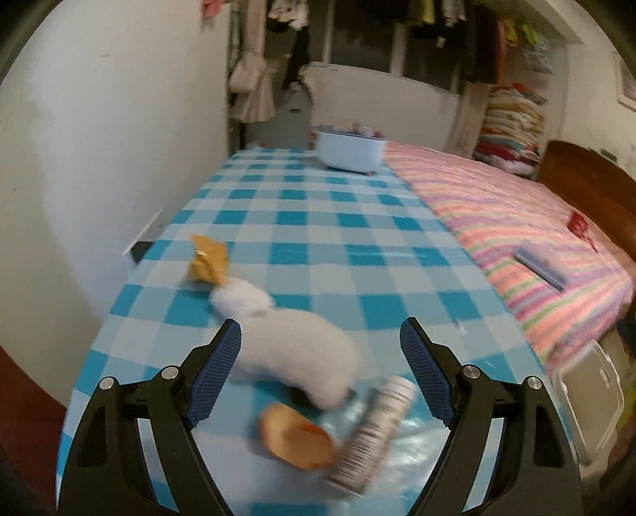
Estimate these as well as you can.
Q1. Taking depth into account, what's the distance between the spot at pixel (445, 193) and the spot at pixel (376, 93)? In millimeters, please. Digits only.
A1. 2195

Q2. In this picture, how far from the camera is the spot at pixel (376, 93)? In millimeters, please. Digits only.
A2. 2148

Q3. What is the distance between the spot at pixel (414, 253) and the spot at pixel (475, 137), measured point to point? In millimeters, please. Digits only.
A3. 2778

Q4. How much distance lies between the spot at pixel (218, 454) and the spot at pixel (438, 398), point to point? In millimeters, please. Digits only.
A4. 172

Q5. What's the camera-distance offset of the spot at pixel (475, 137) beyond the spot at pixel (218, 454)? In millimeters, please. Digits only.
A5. 1996

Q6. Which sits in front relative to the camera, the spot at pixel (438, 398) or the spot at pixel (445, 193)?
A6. spot at pixel (438, 398)

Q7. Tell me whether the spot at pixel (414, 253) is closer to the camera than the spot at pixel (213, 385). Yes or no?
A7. no

